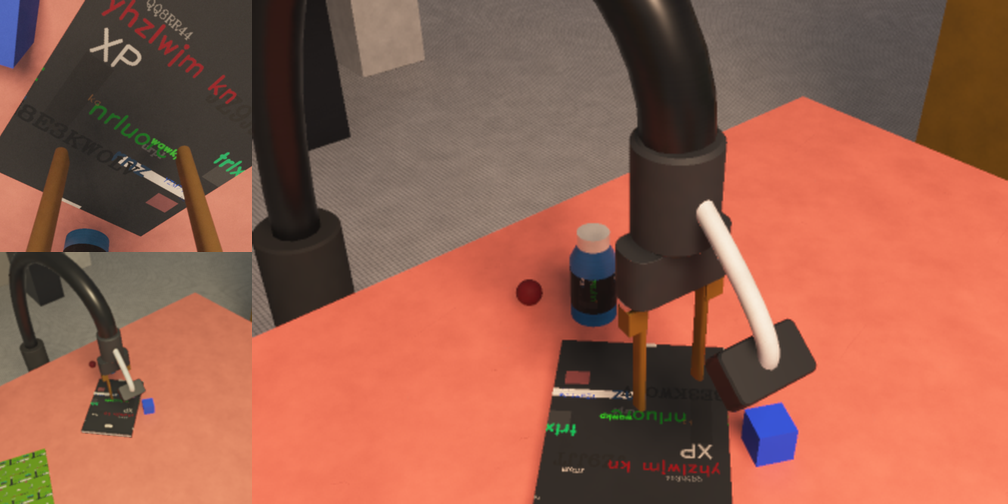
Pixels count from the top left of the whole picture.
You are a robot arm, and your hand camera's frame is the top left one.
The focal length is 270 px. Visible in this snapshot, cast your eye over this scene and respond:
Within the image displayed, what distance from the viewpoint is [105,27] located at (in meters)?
0.13

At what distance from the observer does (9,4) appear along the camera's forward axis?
0.10 meters

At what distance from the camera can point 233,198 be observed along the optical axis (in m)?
0.22

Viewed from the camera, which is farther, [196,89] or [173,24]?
[196,89]

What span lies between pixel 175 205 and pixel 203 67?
118 mm

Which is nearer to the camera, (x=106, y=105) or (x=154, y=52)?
(x=154, y=52)

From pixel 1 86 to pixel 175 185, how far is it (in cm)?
13.6

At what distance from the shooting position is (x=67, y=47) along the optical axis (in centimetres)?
13.4

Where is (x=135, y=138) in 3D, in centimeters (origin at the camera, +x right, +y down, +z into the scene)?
(0.6, 0.8, 17.0)

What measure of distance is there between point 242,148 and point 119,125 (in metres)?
0.08

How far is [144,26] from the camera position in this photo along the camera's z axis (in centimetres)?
12.7

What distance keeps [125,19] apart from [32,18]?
0.146 feet

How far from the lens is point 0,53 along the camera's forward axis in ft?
0.37

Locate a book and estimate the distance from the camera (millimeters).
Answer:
(152, 104), 154 millimeters

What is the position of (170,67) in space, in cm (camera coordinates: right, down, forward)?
(2.3, -3.1, 14.0)

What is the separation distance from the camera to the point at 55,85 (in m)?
0.15

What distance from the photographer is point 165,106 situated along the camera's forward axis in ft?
0.51
